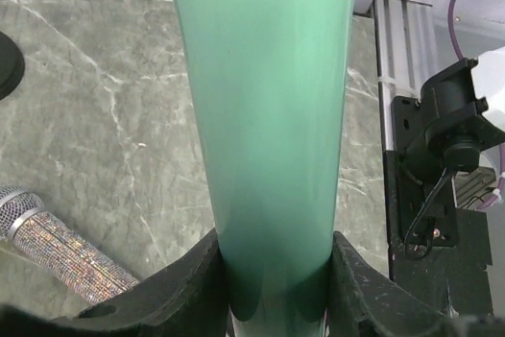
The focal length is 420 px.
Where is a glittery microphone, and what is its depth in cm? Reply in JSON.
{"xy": [16, 220], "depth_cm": 35.1}
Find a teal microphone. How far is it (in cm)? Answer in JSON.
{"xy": [265, 6], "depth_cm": 6.8}
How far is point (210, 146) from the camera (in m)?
0.090
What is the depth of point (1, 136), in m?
0.423
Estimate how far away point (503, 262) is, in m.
0.481
